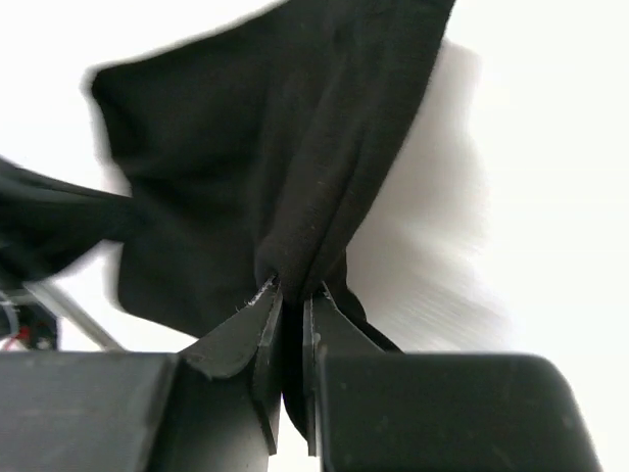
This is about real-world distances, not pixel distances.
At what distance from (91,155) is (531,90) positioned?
0.336 metres

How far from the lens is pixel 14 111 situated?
0.394m

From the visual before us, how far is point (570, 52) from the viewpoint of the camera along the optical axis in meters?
0.155

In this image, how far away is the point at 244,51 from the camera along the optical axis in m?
0.262

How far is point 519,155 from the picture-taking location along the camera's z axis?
173mm

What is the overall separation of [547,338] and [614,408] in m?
0.040

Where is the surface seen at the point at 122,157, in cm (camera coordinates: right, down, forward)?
(-15.5, -6.3, 32.1)

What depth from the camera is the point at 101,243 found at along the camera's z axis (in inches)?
12.45

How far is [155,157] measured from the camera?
31.7 cm

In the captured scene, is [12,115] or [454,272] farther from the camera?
[12,115]

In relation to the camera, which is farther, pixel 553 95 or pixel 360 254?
pixel 360 254

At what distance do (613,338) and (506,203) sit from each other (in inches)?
2.91

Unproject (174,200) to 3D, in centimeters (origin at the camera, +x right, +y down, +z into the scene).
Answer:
(-11.3, -2.8, 32.2)

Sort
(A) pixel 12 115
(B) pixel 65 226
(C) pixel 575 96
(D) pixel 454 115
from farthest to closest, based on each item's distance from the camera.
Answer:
(A) pixel 12 115, (B) pixel 65 226, (D) pixel 454 115, (C) pixel 575 96

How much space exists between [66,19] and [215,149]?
0.164 meters

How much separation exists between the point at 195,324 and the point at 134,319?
92 mm

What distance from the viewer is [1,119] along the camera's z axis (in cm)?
41.1

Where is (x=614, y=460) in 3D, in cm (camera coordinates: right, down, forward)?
(14.1, 10.5, 18.5)

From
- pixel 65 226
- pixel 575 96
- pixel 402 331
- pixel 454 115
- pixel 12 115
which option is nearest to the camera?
pixel 575 96

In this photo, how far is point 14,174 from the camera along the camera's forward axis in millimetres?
278

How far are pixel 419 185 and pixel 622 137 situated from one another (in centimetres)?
8.2

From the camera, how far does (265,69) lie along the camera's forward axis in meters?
0.260

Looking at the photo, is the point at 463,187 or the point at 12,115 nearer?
the point at 463,187
